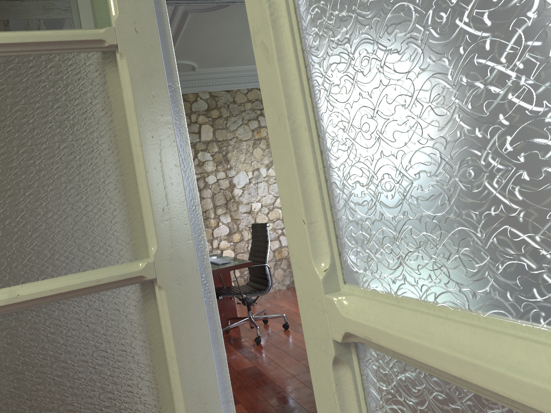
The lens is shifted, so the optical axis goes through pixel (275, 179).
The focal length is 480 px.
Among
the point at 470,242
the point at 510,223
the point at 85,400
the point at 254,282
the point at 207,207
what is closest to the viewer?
the point at 510,223

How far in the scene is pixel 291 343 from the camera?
13.3 ft

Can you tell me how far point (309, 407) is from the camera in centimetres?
280

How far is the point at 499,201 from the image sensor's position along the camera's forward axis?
20cm

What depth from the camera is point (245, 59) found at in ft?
19.5

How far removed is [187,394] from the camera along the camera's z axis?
0.86 m

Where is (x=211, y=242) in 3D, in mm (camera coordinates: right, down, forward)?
(-832, 808, 6165)

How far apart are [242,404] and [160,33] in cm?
270

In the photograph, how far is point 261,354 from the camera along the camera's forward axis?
12.8ft

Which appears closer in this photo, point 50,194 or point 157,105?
point 50,194

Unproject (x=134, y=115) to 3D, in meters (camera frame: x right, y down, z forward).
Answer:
(-0.26, -0.12, 0.87)

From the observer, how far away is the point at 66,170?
0.83 m

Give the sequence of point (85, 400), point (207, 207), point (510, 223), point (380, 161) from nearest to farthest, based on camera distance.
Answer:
point (510, 223) < point (380, 161) < point (85, 400) < point (207, 207)

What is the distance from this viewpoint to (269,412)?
9.25ft

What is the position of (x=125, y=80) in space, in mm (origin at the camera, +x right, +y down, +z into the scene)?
(-276, -182, 878)

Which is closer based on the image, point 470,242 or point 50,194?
point 470,242

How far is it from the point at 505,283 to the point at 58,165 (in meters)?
0.79

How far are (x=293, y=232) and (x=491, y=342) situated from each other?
7.3 inches

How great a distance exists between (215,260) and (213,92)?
8.60 ft

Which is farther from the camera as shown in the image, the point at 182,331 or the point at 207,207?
the point at 207,207

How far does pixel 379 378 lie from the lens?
0.31 metres

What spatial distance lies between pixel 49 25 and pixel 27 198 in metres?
0.31

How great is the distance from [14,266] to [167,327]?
28 centimetres
